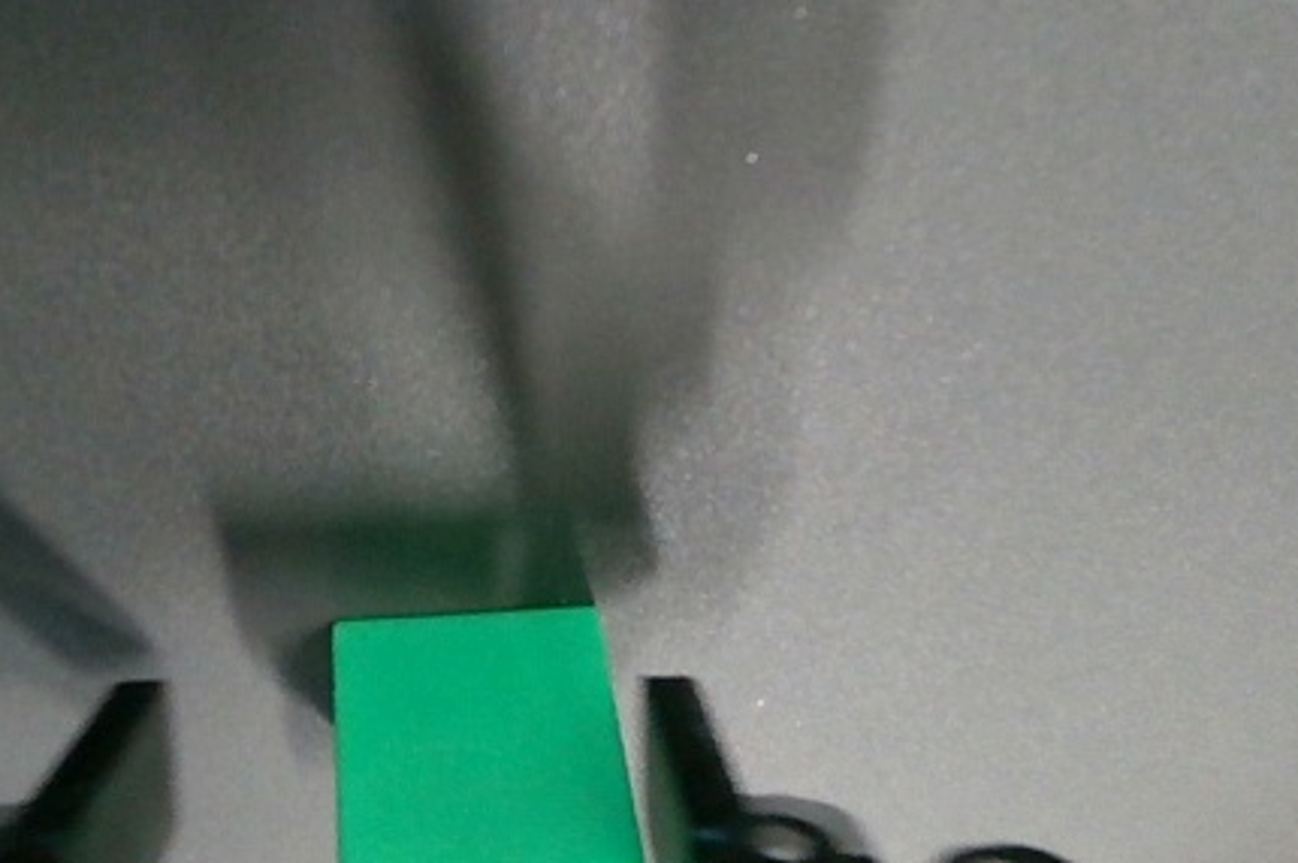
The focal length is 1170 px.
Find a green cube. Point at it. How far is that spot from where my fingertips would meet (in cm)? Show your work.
Where the fingertips would meet: at (409, 784), depth ~ 16.4 cm
Green cube: at (490, 843), depth ~ 13.3 cm
Forward = object depth - fingertip depth = 13.3 - 16.4 = -3.1 cm
Right of the fingertips ~ 1.1 cm
Down from the fingertips ~ -0.5 cm
Distance = sqrt(forward**2 + right**2 + down**2) = sqrt((-3.1)**2 + 1.1**2 + (-0.5)**2) = 3.3 cm
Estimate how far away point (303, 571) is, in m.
0.14
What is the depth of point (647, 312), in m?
0.11
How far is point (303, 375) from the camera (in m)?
0.12
